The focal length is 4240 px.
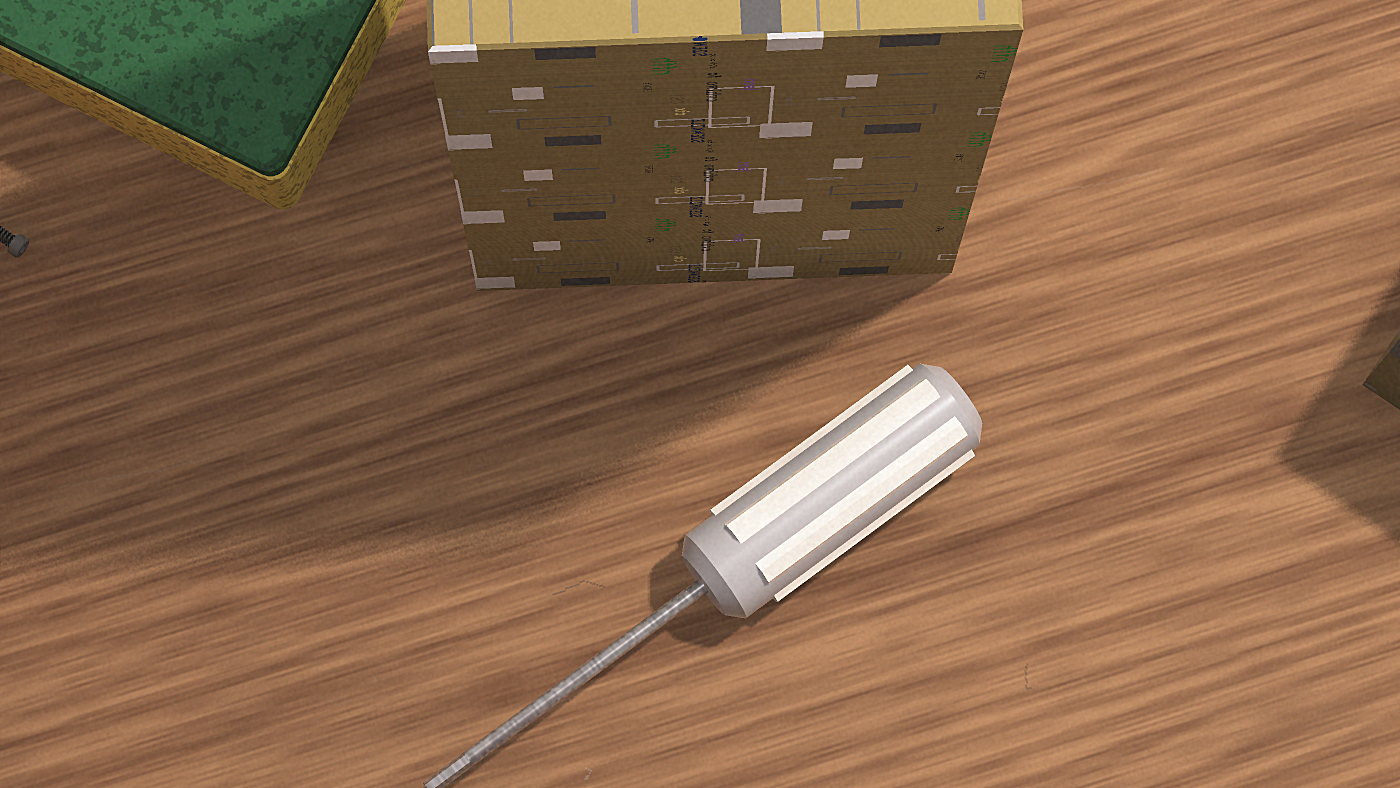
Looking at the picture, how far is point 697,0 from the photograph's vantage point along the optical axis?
2.282 ft

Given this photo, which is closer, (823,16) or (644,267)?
(823,16)

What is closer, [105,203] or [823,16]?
[823,16]

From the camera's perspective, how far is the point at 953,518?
0.86 meters

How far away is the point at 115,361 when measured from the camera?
0.87 m

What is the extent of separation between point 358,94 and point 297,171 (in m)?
0.03

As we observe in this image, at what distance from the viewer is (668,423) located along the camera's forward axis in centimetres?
86.7

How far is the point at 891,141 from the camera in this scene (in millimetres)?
764

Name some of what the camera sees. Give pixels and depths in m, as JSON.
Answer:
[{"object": "screwdriver", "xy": [796, 516], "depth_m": 0.841}]

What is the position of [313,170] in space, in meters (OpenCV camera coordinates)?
(-0.080, -0.046, 0.873)

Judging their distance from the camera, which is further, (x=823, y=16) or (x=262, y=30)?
(x=262, y=30)

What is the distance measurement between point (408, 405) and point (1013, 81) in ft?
0.47

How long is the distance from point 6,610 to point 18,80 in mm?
110

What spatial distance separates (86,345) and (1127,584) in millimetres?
218

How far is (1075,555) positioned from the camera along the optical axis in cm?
86.2

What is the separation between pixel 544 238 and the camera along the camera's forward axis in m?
0.83

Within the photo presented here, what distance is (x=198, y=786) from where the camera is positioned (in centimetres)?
85.2

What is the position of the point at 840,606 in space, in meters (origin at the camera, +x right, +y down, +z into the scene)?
(0.028, 0.043, 0.859)
